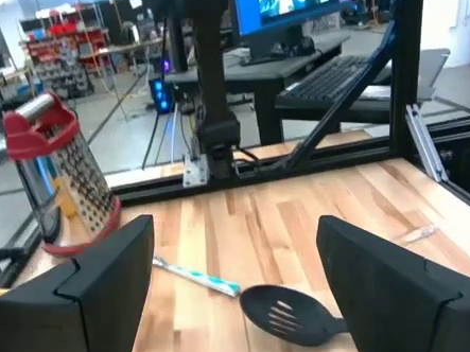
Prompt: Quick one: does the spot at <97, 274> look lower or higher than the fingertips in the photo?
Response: The spot at <97, 274> is lower in the photo.

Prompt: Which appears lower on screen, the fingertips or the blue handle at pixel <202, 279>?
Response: The blue handle at pixel <202, 279> is lower in the picture.

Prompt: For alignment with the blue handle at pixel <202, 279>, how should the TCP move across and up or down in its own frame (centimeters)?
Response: You'd move 1.6 cm to the left and 24.7 cm down.

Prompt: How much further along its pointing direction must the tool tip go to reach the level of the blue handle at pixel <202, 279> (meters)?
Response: The blue handle at pixel <202, 279>: 0.296 m.

